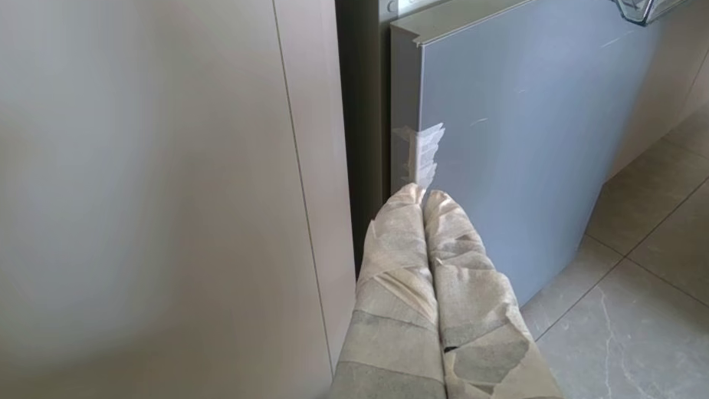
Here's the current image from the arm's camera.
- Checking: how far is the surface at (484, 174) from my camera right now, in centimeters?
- Around 69.3 cm.
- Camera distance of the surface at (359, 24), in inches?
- 20.8 in or so.
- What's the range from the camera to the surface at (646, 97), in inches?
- It's about 48.7 in away.
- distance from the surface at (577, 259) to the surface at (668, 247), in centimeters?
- roughly 26.1 cm
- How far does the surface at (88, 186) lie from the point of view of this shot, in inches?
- Roughly 16.4 in.
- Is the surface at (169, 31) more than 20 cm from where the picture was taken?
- Yes
